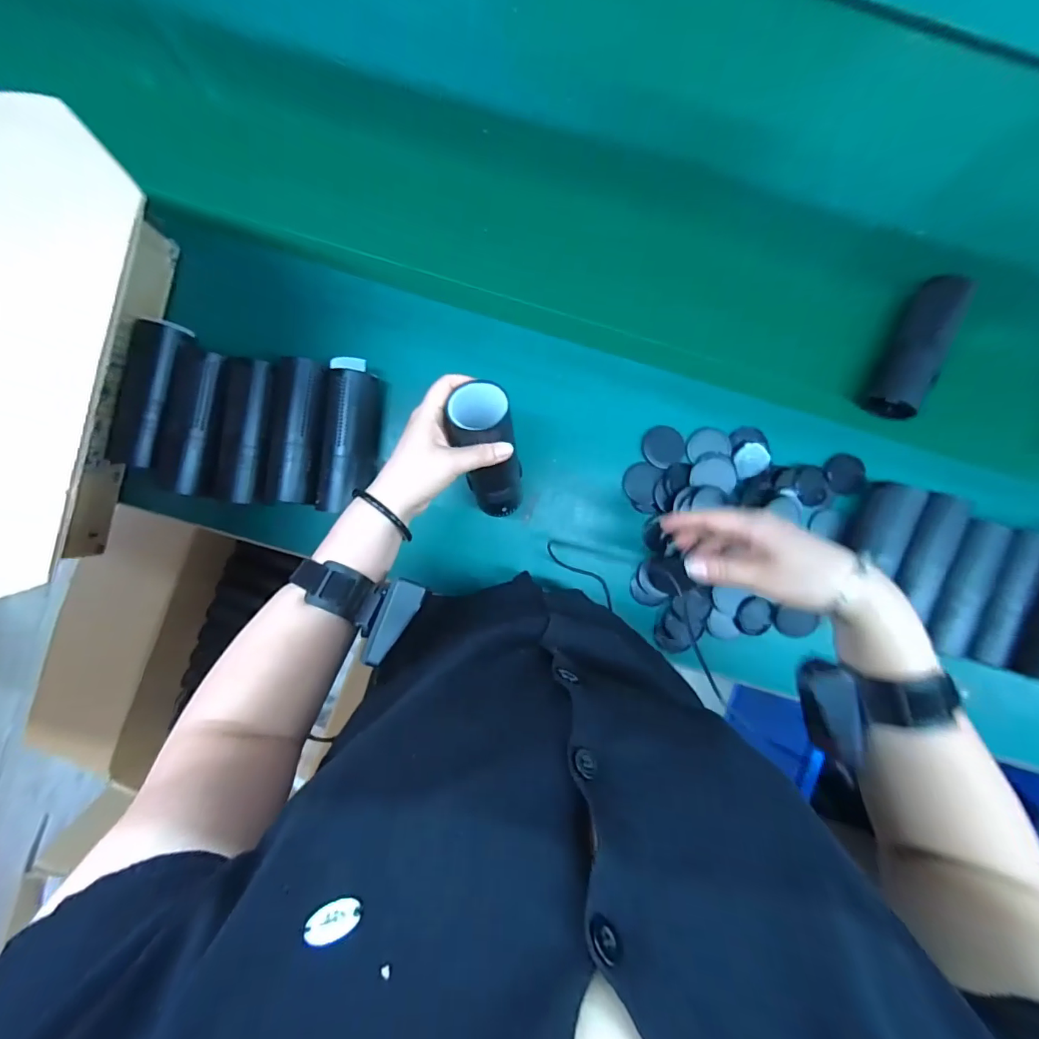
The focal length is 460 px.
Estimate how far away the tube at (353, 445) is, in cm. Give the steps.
Edges: (354, 358), (338, 513)
True span: about 18.3 cm
Span in pixels = sqrt((354 - 338)^2 + (513 - 358)^2) = 156 px
Depth = focal length * true span / span in pixels = 460 * 18.3 / 156 = 54.0 cm
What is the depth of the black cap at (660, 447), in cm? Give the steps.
Edges: (640, 447), (685, 447)
True span: about 5.6 cm
Span in pixels = 685 - 640 = 45 px
Depth = focal length * true span / span in pixels = 460 * 5.6 / 45 = 57.2 cm
